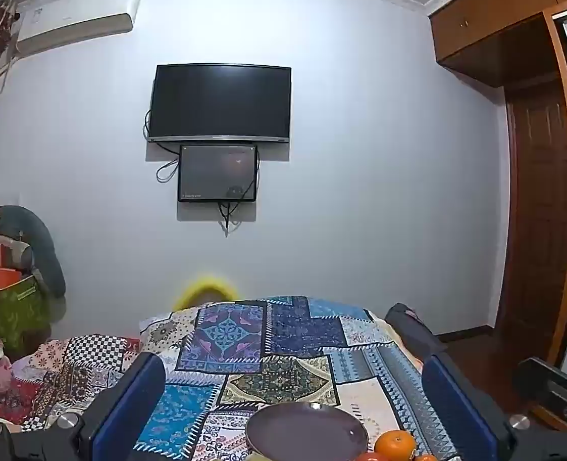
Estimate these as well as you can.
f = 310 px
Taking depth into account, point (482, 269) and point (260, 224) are 170cm apart.
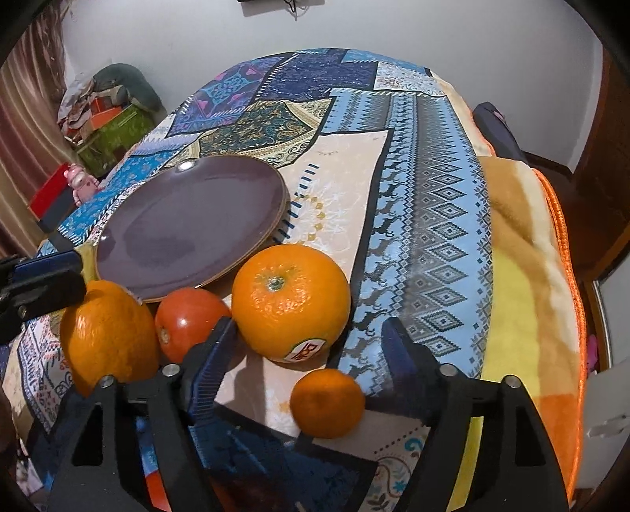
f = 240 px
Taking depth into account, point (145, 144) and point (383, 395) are 61cm apart.
